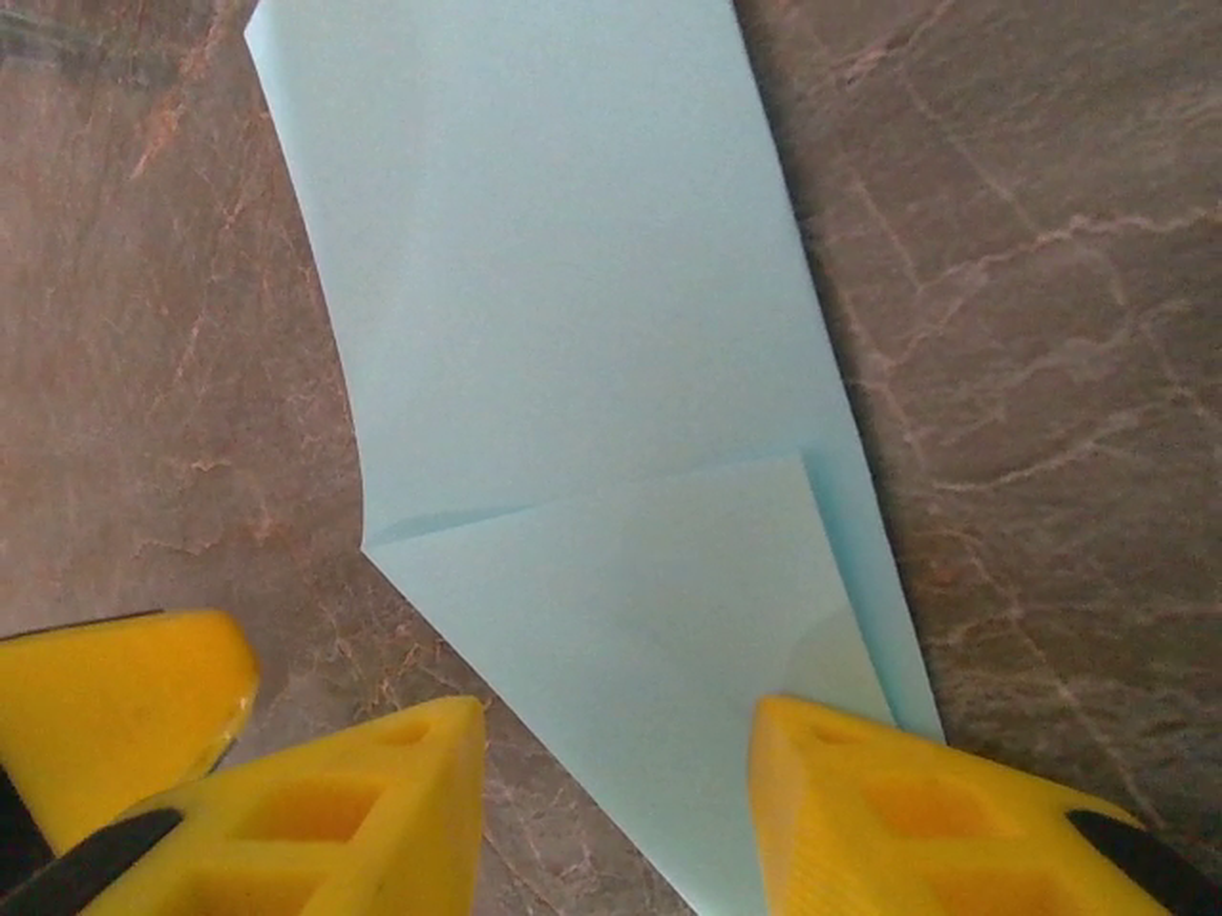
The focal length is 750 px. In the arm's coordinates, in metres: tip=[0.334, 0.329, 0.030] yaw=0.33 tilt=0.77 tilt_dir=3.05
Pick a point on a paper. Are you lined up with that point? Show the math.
Paper: pixel (541, 189)
Spot straight below the gripper: (677, 698)
Gap right in the picture ~ -0.024 m
Gap up in the picture ~ 0.069 m
Picture right, in the arm's axes = (cos(yaw), sin(yaw)) = (cos(0.33), sin(0.33)) = (0.946, 0.324)
Picture up, in the arm's axes = (-sin(yaw), cos(yaw)) = (-0.324, 0.946)
Move = gap right * picture right + gap up * picture up = -0.024 * (0.946, 0.324) + 0.069 * (-0.324, 0.946) = (-0.045, 0.057) m
Goal = tip + move = (0.334, 0.329) + (-0.045, 0.057) = (0.289, 0.386) m
Length of the move = sqrt((-0.045)**2 + 0.057**2) = 0.073 m
Lined up (within 0.02 m)? 0.073 >= 0.02, so no
